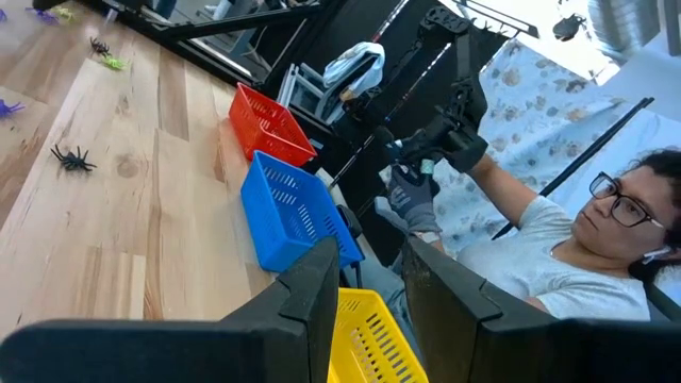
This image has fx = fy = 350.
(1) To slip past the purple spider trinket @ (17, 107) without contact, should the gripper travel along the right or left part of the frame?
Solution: right
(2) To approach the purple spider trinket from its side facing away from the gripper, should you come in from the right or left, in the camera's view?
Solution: left
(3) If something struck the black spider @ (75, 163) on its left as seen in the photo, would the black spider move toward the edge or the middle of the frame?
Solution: the middle
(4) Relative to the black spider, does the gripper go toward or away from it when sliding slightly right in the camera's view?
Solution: away from
